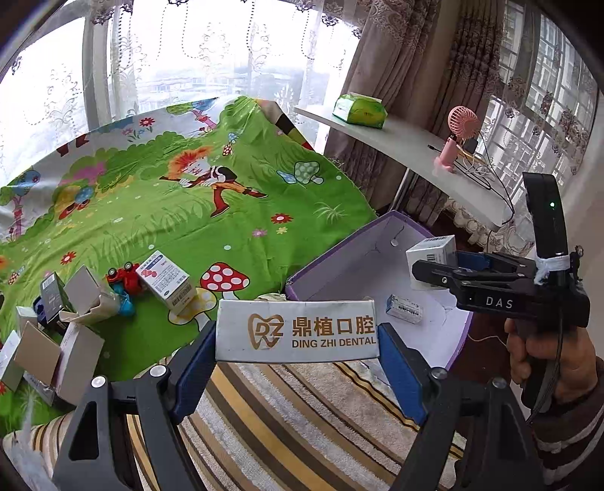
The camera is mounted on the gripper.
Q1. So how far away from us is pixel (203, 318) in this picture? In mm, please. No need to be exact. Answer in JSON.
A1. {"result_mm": 252}

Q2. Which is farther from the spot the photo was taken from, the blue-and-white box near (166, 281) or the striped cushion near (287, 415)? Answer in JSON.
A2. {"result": "blue-and-white box"}

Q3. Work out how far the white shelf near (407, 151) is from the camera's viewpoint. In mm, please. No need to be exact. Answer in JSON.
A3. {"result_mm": 506}

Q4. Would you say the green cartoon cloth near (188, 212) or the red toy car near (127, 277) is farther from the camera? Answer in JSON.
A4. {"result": "green cartoon cloth"}

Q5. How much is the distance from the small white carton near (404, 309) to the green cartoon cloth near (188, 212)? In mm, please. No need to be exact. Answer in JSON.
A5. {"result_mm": 427}

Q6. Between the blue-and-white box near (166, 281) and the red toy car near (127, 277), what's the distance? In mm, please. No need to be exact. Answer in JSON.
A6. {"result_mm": 67}

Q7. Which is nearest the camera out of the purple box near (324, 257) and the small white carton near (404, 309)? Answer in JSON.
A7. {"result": "purple box"}

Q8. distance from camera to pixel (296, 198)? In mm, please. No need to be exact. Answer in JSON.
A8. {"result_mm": 416}

